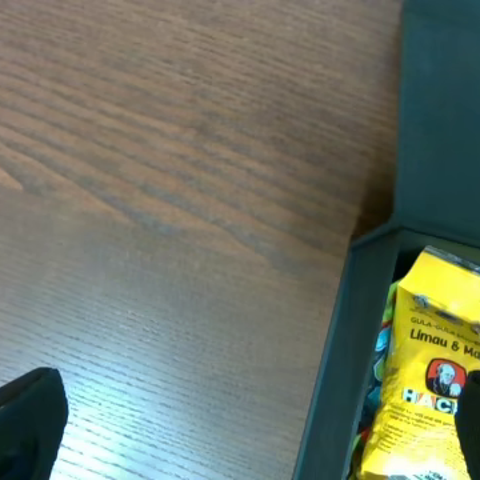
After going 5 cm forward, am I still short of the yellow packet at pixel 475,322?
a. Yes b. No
a.
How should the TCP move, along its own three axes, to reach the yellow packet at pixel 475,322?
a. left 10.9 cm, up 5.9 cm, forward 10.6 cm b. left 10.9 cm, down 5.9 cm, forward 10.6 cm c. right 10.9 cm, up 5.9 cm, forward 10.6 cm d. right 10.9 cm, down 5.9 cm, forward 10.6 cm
d.
